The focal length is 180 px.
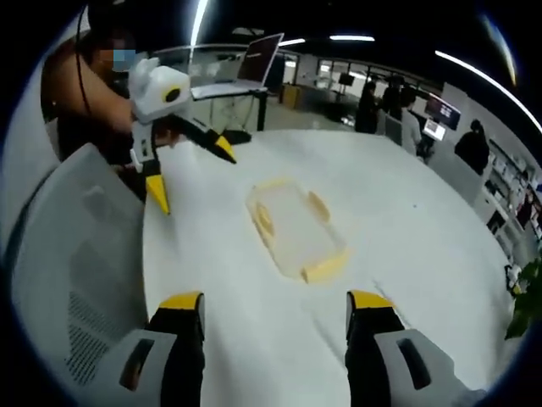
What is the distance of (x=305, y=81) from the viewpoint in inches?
167.44

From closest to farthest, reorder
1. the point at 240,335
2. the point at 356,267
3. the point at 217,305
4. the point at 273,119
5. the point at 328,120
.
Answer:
the point at 240,335 < the point at 217,305 < the point at 356,267 < the point at 273,119 < the point at 328,120

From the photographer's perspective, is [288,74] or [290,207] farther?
[288,74]

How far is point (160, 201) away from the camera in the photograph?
0.590 feet

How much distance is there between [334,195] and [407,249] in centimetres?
18.9

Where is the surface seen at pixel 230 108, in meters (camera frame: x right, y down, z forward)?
(-0.231, -0.541, 0.838)

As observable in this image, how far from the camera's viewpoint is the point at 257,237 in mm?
255

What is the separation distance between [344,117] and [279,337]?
5221 millimetres

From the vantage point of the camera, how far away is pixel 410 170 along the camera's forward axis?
590 mm

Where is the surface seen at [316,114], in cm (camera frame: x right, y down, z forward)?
(120.8, -268.3, 448.8)

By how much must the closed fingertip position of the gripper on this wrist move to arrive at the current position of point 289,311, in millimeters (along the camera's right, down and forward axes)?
(6, 61, 51)

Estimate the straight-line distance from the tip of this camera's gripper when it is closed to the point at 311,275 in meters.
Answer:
0.10

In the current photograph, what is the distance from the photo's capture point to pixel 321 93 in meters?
4.14

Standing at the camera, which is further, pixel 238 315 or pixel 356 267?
pixel 356 267

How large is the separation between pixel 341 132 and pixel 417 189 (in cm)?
46.6

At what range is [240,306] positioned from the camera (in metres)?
0.18

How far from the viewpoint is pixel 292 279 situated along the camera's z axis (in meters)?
0.21

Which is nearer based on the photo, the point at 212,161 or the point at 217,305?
the point at 217,305

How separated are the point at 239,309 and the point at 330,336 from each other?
109 mm

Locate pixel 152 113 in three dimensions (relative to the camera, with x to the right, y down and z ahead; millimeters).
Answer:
(-151, -119, 162)

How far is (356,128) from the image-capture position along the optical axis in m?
3.53

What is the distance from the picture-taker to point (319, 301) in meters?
0.19

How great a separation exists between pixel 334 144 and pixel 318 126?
329.7 centimetres

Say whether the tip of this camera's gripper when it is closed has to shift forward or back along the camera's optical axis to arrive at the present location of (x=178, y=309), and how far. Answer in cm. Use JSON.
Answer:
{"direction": "back", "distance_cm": 5.2}

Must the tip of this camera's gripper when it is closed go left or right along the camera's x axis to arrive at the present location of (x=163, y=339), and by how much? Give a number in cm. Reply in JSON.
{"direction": "left", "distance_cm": 5.8}

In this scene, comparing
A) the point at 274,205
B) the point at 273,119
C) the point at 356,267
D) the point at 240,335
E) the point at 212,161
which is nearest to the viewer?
the point at 240,335

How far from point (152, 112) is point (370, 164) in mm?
593
